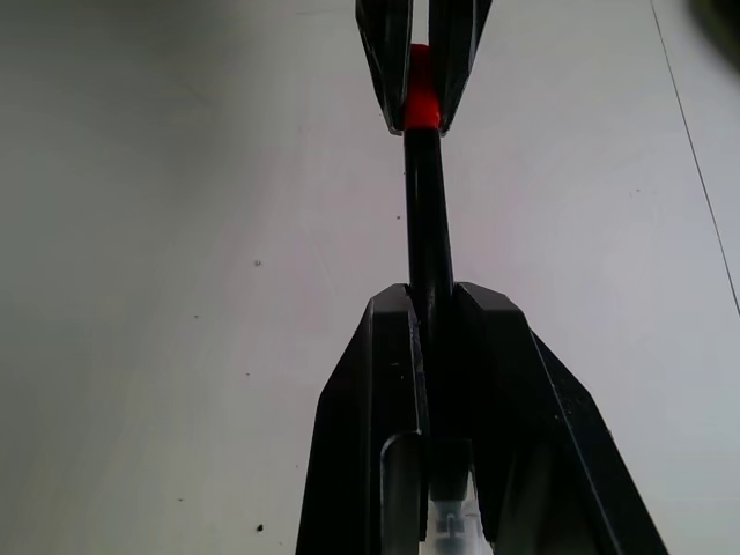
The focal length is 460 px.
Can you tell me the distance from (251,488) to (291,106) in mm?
186

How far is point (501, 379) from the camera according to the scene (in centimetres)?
6.4

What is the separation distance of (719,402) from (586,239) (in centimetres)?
9.8

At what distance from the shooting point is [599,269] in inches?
8.79

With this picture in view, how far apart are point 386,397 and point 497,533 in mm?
29

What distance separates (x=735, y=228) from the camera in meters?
0.262

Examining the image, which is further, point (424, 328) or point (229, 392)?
point (229, 392)

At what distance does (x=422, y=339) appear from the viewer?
8.5cm

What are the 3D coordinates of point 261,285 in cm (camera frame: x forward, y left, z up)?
(21.0, 4.7, -0.4)

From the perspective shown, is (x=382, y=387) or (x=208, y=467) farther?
(x=208, y=467)

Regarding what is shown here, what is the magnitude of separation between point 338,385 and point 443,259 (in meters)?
0.038

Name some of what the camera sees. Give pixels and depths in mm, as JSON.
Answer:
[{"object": "dark barrel", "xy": [427, 208], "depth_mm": 98}]

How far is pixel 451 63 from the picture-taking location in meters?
0.104

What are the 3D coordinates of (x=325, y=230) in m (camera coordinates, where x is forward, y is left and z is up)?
(0.224, 0.019, 0.023)

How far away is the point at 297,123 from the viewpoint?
24.0cm

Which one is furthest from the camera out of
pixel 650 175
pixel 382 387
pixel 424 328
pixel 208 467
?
pixel 650 175

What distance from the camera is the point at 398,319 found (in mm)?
74

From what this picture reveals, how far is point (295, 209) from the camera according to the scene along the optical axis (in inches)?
8.84
